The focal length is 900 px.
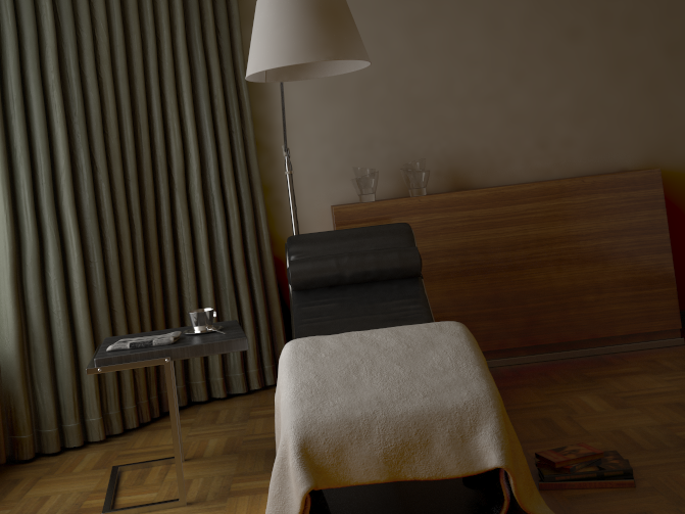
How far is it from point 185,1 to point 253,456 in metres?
2.32

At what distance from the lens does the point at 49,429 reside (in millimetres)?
3858

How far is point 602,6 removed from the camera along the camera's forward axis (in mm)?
5006

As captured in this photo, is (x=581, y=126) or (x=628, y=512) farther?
(x=581, y=126)

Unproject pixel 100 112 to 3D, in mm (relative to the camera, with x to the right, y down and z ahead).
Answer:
(-1115, -660, 4064)

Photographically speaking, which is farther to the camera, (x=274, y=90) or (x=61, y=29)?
(x=274, y=90)

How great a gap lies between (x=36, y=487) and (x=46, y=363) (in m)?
0.59

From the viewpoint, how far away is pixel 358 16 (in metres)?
4.96

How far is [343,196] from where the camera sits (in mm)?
5028

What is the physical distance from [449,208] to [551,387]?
102 centimetres

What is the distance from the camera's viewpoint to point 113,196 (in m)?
4.15

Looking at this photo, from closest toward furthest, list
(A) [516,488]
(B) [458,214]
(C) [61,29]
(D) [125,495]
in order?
(A) [516,488]
(D) [125,495]
(C) [61,29]
(B) [458,214]

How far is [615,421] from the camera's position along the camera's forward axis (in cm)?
352

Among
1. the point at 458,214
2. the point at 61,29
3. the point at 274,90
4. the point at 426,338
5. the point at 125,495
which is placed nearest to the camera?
the point at 426,338

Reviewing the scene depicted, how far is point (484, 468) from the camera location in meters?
2.51

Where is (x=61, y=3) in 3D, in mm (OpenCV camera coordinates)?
(-1270, -1141, 3930)

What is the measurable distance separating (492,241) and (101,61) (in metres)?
2.13

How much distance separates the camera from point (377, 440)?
2.53m

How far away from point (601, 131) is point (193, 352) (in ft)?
9.69

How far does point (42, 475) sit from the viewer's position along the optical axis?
3617 millimetres

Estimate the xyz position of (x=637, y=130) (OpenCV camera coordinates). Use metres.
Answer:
(1.64, -0.71, 5.06)

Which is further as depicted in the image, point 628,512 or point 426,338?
point 426,338

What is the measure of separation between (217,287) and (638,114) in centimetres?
251
